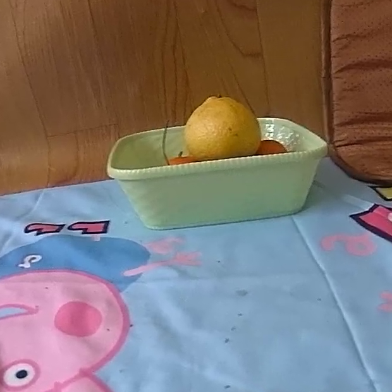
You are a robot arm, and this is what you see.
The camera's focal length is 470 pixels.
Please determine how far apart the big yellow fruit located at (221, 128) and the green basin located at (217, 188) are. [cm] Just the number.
6.0

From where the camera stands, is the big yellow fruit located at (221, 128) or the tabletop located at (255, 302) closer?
tabletop

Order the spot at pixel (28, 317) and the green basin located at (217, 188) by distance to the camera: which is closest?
spot at pixel (28, 317)

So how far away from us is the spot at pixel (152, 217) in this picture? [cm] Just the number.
36.6

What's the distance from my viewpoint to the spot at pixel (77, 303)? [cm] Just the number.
28.1

